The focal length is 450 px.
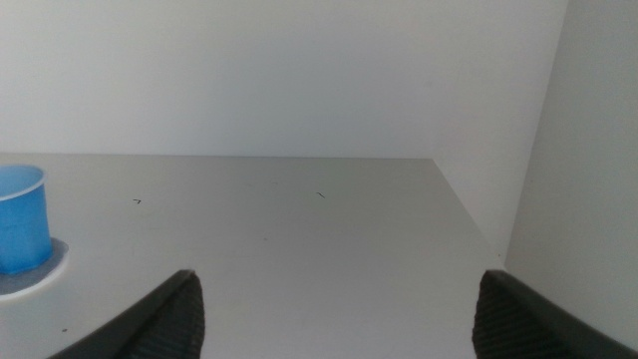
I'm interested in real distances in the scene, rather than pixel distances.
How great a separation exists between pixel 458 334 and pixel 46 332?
1.028ft

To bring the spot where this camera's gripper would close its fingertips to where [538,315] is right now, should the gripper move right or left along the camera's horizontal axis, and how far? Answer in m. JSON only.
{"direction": "right", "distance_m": 0.037}

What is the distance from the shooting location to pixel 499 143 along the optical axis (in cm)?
67.0

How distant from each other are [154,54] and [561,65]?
1.764 feet

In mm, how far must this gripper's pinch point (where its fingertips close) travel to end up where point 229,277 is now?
304

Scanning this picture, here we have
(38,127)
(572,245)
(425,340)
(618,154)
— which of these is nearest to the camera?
(425,340)

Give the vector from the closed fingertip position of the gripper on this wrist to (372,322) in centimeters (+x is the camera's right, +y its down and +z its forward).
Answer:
(3.6, 8.4, 24.5)

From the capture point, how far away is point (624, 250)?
48.7cm

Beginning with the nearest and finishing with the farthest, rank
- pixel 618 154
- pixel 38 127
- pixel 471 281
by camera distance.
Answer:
pixel 471 281 → pixel 618 154 → pixel 38 127

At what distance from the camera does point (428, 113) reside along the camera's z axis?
64.5cm

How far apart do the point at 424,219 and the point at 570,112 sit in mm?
250

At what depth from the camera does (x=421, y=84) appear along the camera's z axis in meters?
0.627

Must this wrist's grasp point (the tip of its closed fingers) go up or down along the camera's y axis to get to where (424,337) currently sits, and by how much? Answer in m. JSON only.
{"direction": "down", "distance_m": 0.092}

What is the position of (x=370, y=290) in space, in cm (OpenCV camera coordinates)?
(4.5, 9.9, 39.9)

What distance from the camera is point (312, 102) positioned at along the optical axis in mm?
632

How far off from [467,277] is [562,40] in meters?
0.373

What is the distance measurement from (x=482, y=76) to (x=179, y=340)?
609mm

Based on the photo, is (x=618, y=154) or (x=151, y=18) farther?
(x=151, y=18)

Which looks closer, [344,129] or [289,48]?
[289,48]

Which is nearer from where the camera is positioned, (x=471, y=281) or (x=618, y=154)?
(x=471, y=281)

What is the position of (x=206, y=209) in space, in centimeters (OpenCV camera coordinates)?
(-12.7, 3.5, 50.8)

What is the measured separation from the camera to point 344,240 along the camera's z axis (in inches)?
18.41

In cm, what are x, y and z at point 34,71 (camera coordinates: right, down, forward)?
(-37.8, -14.2, 60.0)

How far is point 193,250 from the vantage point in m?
0.438

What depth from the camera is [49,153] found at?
64.2cm

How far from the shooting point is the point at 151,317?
0.296ft

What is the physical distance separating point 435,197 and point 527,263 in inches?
9.02
